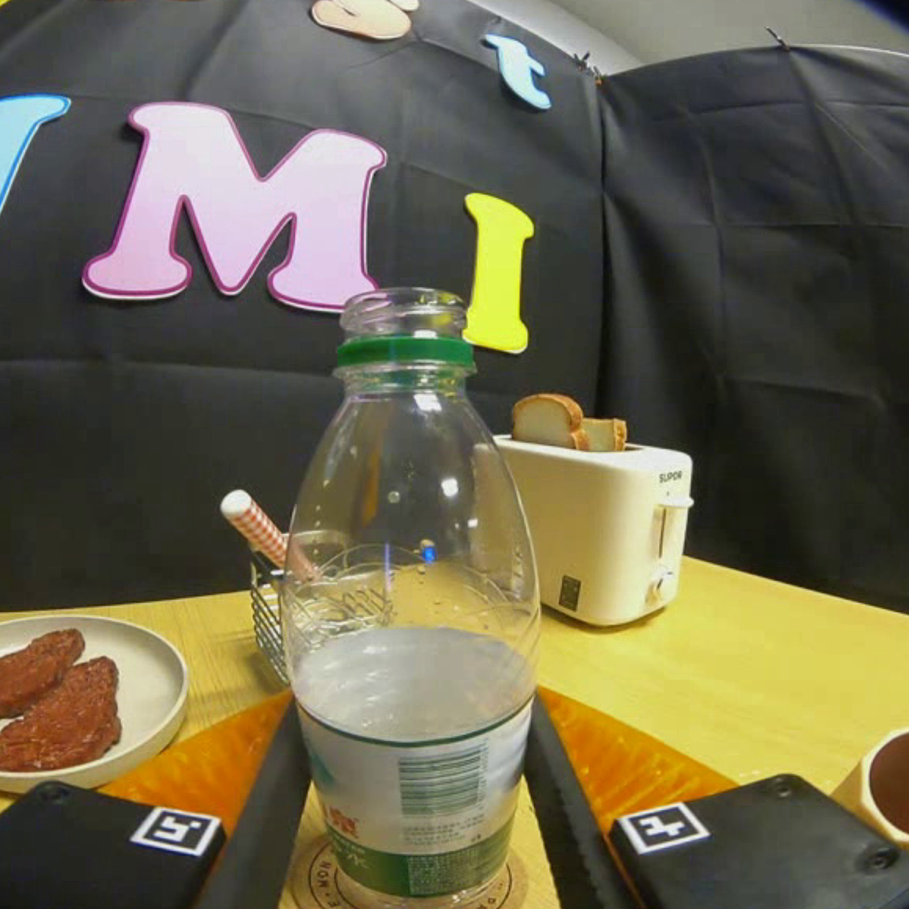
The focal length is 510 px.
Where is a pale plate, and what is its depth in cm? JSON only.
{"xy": [131, 644], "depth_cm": 30.8}
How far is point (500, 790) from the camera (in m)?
0.107
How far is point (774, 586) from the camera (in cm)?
51.6
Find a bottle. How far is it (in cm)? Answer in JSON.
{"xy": [408, 589], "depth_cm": 10.0}
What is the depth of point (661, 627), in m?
0.412
